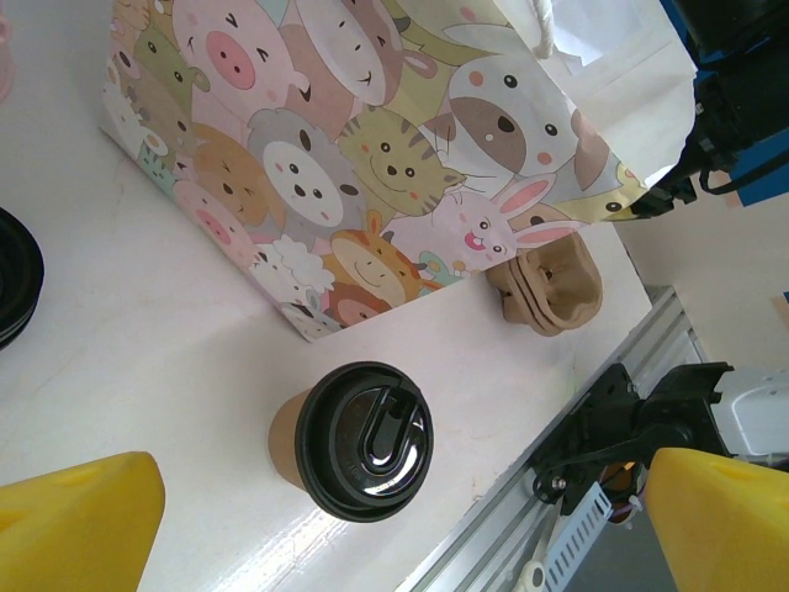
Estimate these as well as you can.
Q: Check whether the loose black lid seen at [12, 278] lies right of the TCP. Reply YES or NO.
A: NO.
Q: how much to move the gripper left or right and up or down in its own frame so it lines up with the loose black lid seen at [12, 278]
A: The gripper should go 0.203m to the left and 0.029m down.
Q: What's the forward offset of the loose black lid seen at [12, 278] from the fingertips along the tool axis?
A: That'd be 0.159m.
